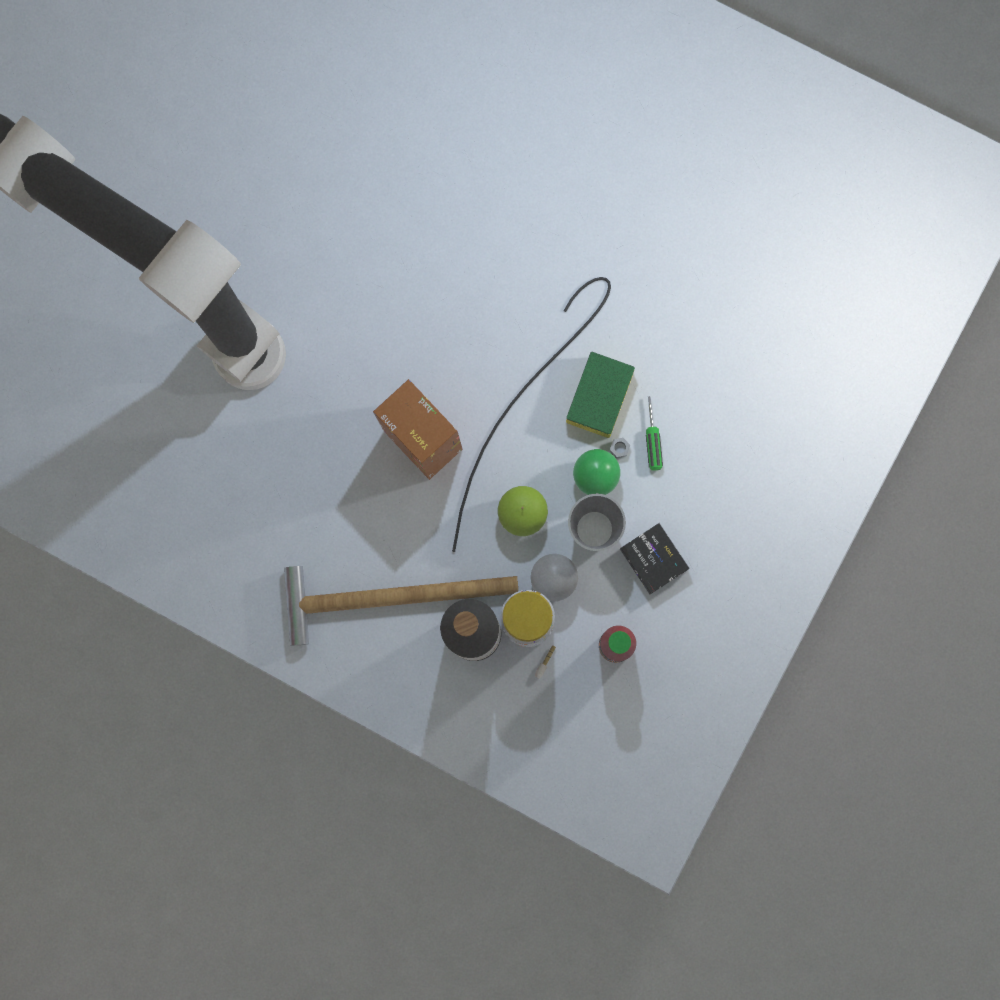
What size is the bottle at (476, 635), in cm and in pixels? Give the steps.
Real size ~ 8.4 cm
Edges: (449, 608), (493, 652)
Size in the image = sqrt((493 - 449)**2 + (652 - 608)**2) = 62 px
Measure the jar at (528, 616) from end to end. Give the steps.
Real size ~ 7.4 cm
Edges: (528, 590), (528, 646)
Size in the image = 646 - 590 = 56 px
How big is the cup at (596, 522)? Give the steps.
Real size ~ 8.1 cm
Edges: (568, 522), (625, 522)
Size in the image = 625 - 568 = 57 px
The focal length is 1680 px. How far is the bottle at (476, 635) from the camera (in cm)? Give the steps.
Depth = focal length * real size / size in the image = 1680 * 8.4 / 62 = 227.6 cm
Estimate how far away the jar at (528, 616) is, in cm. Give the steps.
Depth = focal length * real size / size in the image = 1680 * 7.4 / 56 = 222.0 cm
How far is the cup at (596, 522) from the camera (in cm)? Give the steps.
Depth = focal length * real size / size in the image = 1680 * 8.1 / 57 = 238.7 cm
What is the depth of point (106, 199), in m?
1.94
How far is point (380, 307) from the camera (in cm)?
243.2
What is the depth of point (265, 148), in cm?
246.5
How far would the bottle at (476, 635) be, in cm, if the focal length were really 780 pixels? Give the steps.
Depth = focal length * real size / size in the image = 780 * 8.4 / 62 = 105.7 cm
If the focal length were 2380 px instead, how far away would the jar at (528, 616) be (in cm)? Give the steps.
Depth = focal length * real size / size in the image = 2380 * 7.4 / 56 = 314.5 cm
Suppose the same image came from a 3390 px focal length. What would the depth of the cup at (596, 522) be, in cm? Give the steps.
Depth = focal length * real size / size in the image = 3390 * 8.1 / 57 = 481.7 cm
